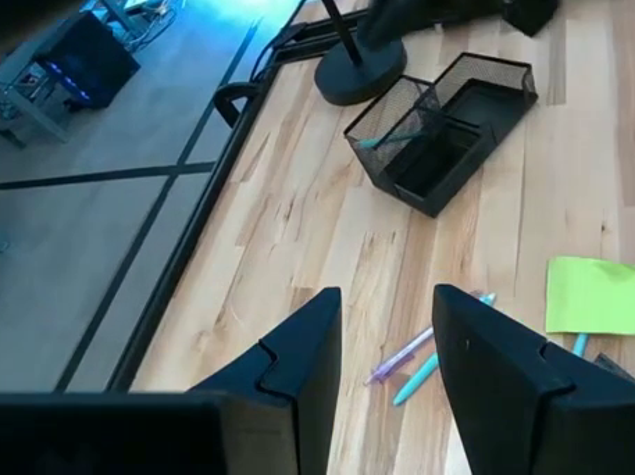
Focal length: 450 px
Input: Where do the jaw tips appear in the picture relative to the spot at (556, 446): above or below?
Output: above
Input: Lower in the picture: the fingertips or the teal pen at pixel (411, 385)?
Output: the teal pen at pixel (411, 385)
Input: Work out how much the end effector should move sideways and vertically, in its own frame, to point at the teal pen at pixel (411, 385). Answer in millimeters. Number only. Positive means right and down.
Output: (47, 225)
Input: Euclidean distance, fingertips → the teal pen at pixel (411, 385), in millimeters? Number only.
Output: 339
